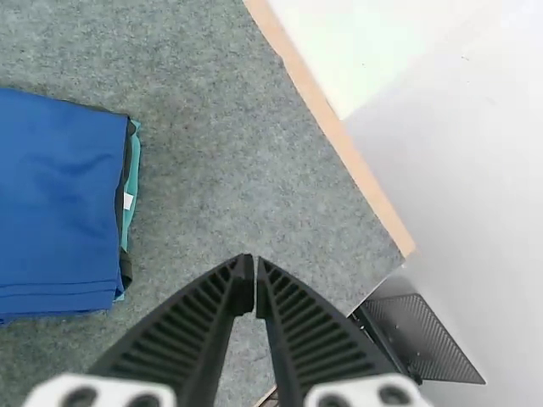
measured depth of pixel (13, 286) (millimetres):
243
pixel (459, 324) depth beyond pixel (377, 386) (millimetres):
770
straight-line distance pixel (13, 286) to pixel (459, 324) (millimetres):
853
